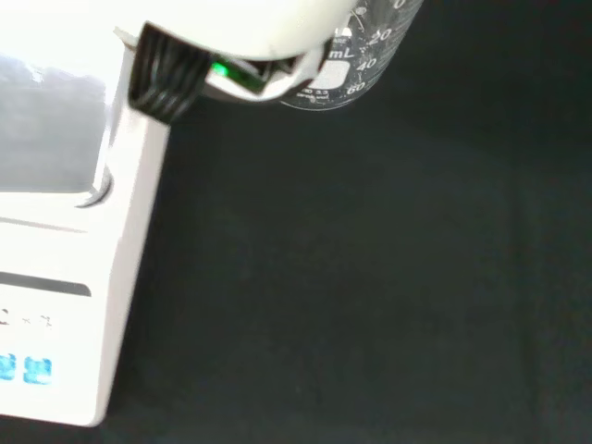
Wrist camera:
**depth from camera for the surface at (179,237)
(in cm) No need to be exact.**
Depth: 30 cm.

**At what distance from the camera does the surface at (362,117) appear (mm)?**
333 mm or so.

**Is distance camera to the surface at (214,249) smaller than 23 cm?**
no

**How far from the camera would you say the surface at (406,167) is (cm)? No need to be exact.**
About 33 cm from the camera.

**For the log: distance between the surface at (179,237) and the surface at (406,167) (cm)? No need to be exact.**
The distance is about 14 cm.

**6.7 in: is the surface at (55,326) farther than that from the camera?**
yes

